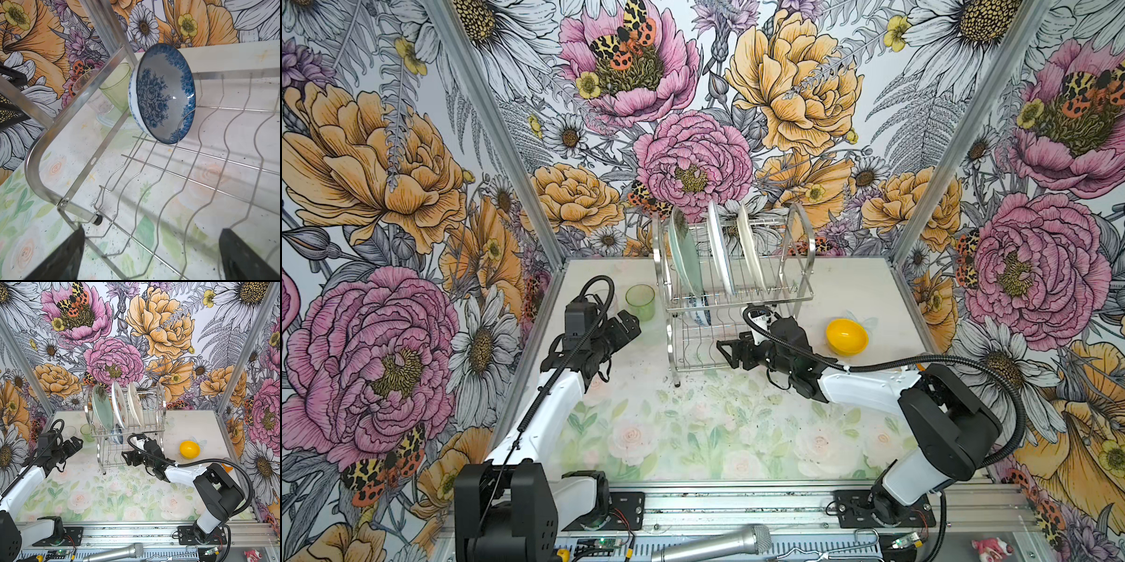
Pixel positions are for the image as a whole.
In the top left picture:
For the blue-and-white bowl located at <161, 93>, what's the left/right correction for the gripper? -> 1.8 centimetres right.
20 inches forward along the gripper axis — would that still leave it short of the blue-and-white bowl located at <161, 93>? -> no
